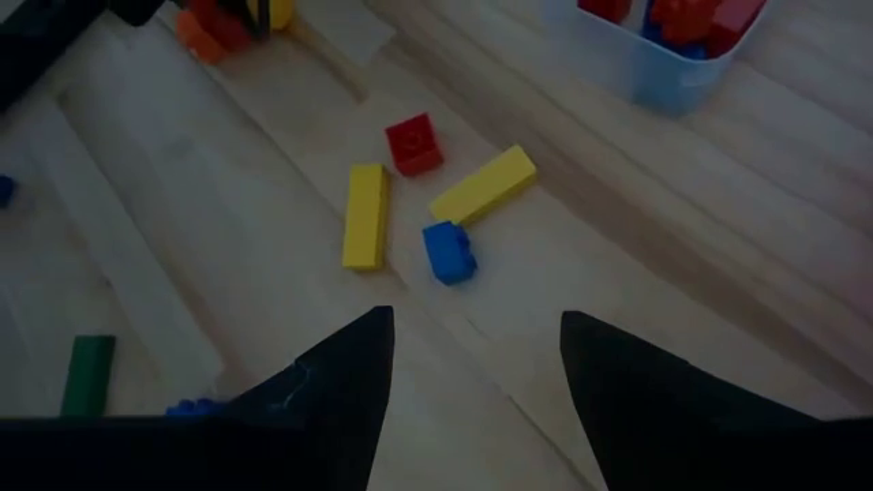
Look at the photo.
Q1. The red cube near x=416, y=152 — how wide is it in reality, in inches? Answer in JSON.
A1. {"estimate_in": 1.2}

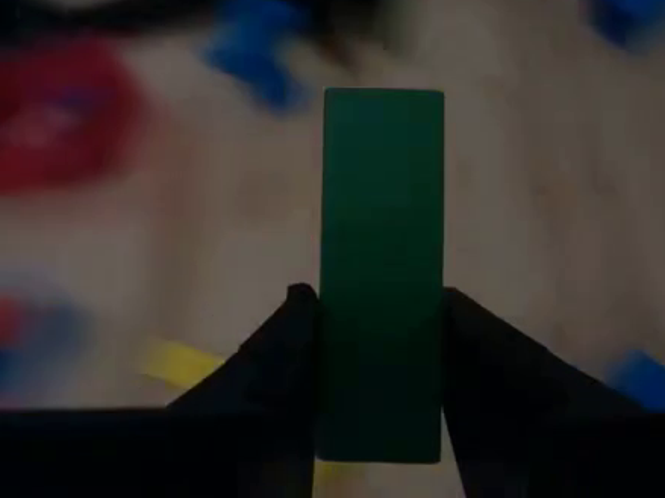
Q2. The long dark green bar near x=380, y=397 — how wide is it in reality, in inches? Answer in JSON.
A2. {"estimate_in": 0.9}

